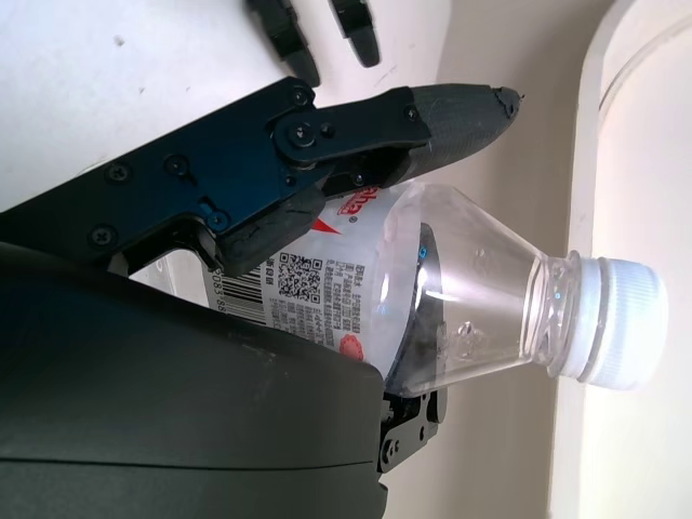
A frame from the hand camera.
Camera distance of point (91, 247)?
67 mm
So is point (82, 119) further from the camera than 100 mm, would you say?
Yes
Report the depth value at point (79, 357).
50 mm
